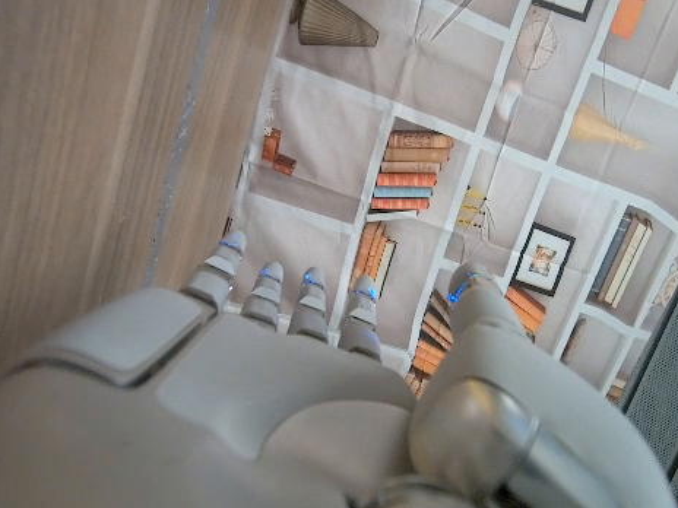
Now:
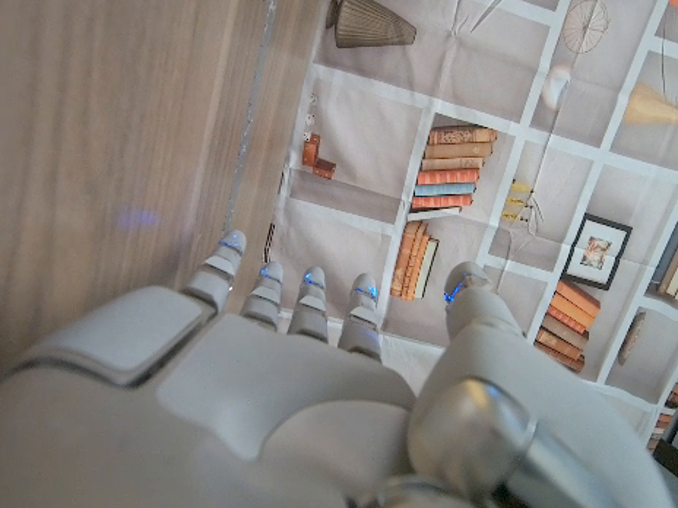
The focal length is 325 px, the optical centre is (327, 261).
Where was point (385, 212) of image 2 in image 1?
[344, 211]
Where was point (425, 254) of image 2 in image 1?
[383, 255]
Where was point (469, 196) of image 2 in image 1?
[427, 200]
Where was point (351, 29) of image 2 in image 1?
[314, 27]
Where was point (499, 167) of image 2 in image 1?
[454, 173]
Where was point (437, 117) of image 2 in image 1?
[397, 121]
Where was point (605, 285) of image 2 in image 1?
[550, 291]
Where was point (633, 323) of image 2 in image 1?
[575, 328]
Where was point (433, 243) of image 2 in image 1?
[391, 244]
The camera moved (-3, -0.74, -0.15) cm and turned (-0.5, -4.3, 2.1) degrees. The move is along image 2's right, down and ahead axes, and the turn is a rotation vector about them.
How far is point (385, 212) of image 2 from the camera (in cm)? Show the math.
Match in image 1: (344, 211)
Lens distortion: small
With the camera's turn undone = (344, 211) rotated by (0.5, 4.3, -2.1) degrees = (367, 207)
Parallax in x = 367 - 385 = -18 px
Pixels from centre = 367 - 327 = 40 px
Depth = (focal length × move right - pixels from centre × move ahead) / parallax = (325 × (-3) - 40 × (-0.15)) / (-18) = (-975 - (-6)) / (-18) = -969 / (-18) = 53.8 cm
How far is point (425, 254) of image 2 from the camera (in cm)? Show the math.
Match in image 1: (383, 255)
Lens distortion: small
With the camera's turn undone = (383, 255) rotated by (0.5, 4.3, -2.1) degrees = (408, 250)
Parallax in x = 408 - 425 = -17 px
Pixels from centre = 408 - 327 = 81 px
Depth = (focal length × move right - pixels from centre × move ahead) / parallax = (325 × (-3) - 81 × (-0.15)) / (-17) = (-975 - (-12.15)) / (-17) = -962.85 / (-17) = 56.6 cm
